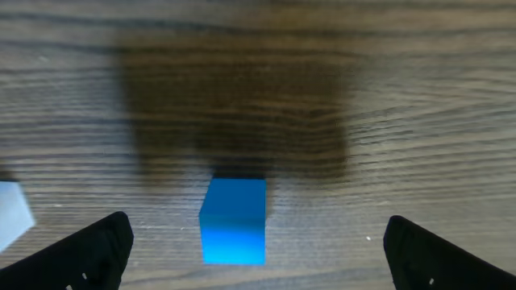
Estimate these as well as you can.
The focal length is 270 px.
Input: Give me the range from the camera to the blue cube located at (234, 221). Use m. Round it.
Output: 0.10 metres
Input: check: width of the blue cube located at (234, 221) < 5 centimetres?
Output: Yes
